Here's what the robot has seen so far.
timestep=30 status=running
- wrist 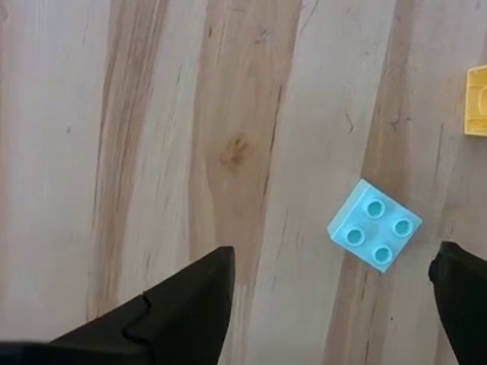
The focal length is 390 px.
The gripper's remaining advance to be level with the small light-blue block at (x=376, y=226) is 7 centimeters.
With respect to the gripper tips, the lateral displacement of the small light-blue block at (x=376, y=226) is 3 centimeters to the right.
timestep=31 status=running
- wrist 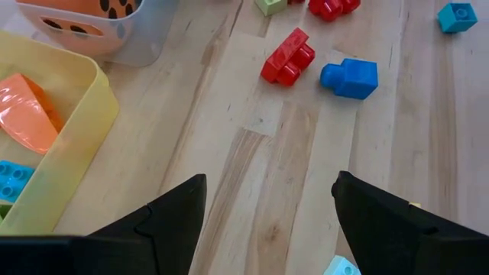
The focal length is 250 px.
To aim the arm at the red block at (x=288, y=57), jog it 4 centimeters to the right and 5 centimeters up.
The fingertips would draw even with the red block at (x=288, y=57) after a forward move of 19 centimeters.
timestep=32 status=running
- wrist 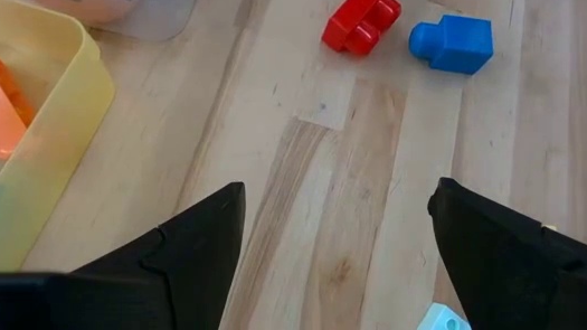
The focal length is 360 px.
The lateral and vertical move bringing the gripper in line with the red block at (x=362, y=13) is 3 centimeters to the right and 5 centimeters up.
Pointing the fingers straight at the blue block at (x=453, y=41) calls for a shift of 10 centimeters to the right and 3 centimeters up.
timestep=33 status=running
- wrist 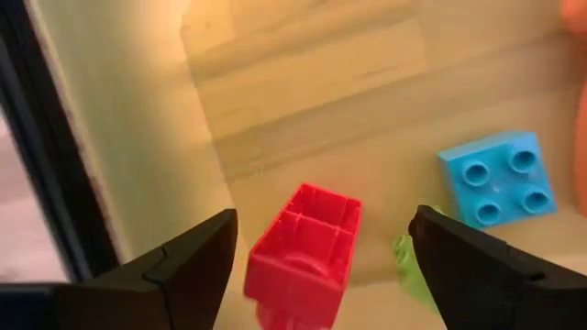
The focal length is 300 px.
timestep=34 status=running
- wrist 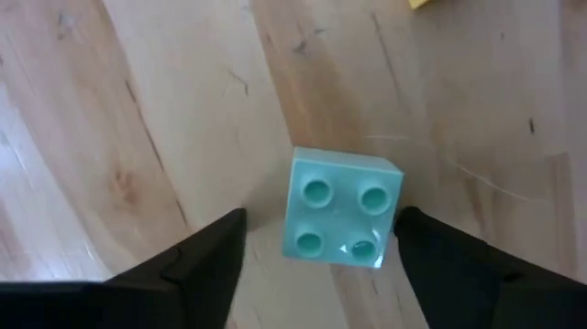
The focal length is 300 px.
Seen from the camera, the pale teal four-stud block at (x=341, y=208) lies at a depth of 8 centimeters.
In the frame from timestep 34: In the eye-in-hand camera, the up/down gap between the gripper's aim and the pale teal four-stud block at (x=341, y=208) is 2 centimeters up.
